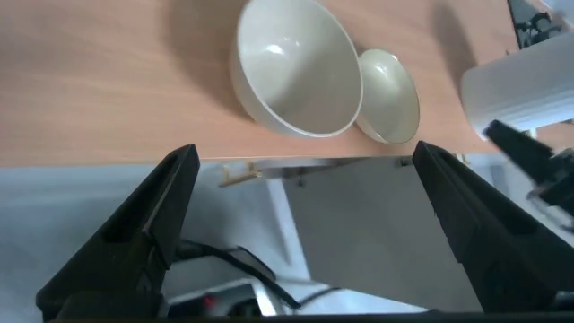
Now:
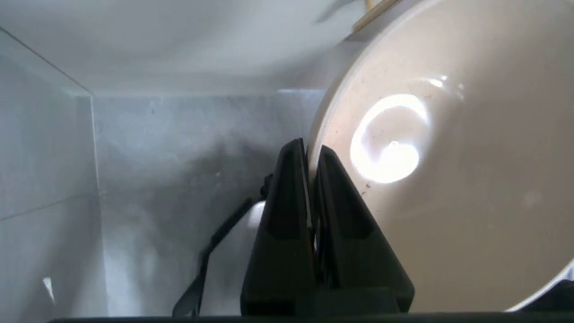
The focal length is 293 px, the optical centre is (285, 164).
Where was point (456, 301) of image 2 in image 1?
out of view
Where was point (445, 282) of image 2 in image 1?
out of view
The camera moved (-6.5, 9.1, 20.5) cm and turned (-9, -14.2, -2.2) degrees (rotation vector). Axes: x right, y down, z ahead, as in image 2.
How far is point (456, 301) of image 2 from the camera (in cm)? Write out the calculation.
Match in image 1: out of view, so can't triangulate
Estimated depth ≈ 13.6 cm
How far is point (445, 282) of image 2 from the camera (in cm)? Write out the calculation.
Match in image 1: out of view, so can't triangulate
Estimated depth ≈ 14.3 cm
